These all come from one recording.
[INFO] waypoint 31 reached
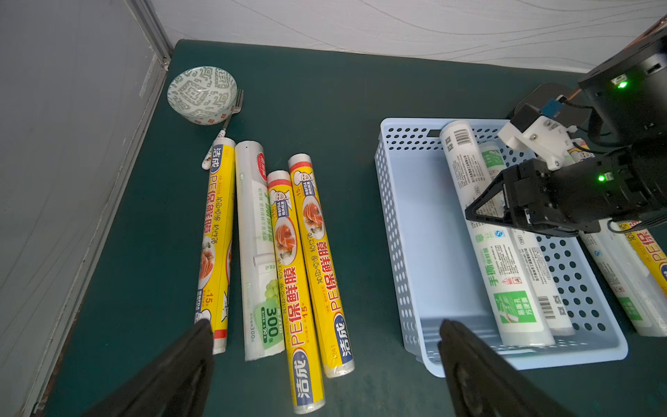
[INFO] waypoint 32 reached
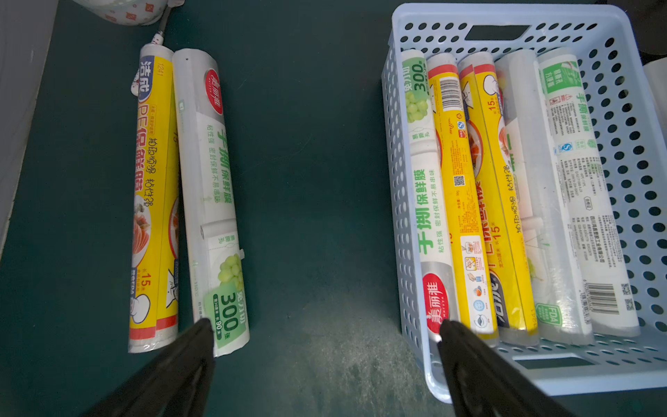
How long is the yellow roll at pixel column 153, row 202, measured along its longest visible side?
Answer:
It's about 305 millimetres long.
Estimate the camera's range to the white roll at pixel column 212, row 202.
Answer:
Estimated at 232 millimetres.
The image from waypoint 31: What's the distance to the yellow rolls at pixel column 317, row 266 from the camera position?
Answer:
I'd estimate 325 millimetres.
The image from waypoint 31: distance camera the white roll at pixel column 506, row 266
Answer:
I'd say 310 millimetres.
